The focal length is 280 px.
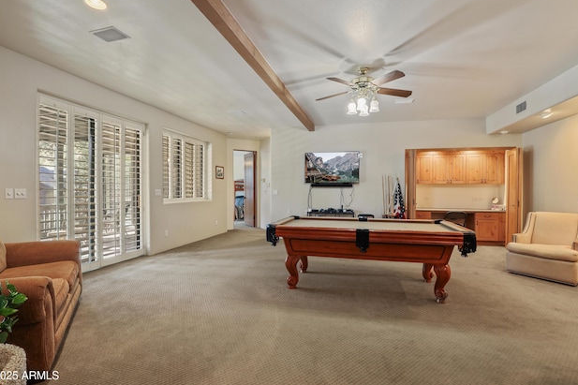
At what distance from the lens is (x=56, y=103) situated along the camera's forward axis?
3525 millimetres

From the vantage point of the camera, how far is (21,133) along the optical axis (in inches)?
122

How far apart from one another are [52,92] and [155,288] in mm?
2673

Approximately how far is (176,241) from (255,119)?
116 inches

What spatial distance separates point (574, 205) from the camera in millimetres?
4192

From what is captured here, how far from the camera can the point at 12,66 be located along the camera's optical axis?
300 centimetres

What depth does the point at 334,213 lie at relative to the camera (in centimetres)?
615

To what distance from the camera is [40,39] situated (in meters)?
2.77

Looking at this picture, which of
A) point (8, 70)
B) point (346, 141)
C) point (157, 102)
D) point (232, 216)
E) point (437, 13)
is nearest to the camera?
point (437, 13)

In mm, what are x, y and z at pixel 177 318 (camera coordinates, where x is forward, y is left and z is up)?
(2532, 1012, -1150)

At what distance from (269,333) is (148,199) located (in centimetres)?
365

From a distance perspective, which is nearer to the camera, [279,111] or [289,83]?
[289,83]

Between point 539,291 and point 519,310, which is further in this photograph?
point 539,291

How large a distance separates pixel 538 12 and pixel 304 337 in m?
3.33

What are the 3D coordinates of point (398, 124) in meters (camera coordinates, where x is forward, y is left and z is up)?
(6.14, -2.44, 1.52)

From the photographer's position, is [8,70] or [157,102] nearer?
[8,70]

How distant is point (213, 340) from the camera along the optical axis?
217cm

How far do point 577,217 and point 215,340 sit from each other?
4846 millimetres

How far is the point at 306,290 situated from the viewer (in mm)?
3209

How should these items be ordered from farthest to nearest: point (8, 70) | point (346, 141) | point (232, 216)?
point (232, 216)
point (346, 141)
point (8, 70)

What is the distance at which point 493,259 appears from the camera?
4649mm

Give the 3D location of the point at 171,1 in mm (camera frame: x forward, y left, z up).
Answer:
(2133, 892, 1458)

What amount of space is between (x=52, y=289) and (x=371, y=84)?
3.48 meters
